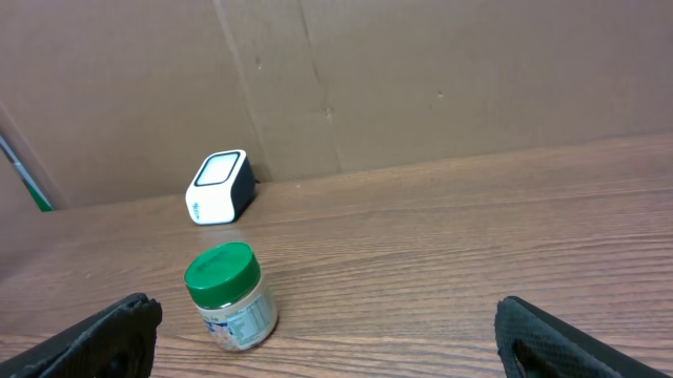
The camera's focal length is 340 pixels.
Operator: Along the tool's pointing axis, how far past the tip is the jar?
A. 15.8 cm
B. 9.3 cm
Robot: A. 15.8 cm
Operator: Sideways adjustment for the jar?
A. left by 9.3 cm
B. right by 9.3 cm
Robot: A. left by 9.3 cm
